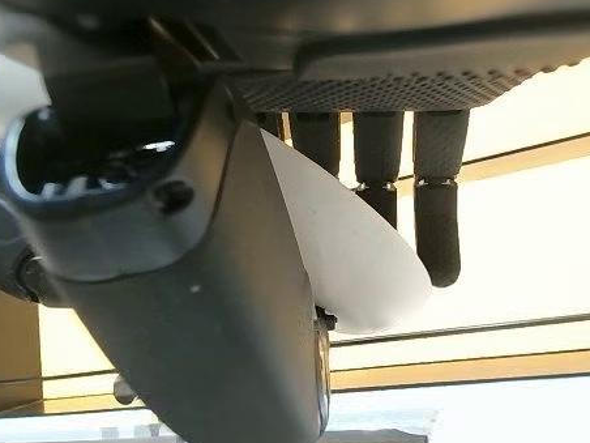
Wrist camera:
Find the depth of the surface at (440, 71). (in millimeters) 60 millimeters
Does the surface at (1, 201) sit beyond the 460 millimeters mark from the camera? nope
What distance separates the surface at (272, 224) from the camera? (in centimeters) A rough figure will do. 7 centimeters
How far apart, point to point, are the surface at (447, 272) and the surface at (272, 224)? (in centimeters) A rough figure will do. 8 centimeters
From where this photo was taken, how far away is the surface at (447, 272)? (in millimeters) 124 millimeters
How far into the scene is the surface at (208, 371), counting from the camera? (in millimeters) 65 millimeters
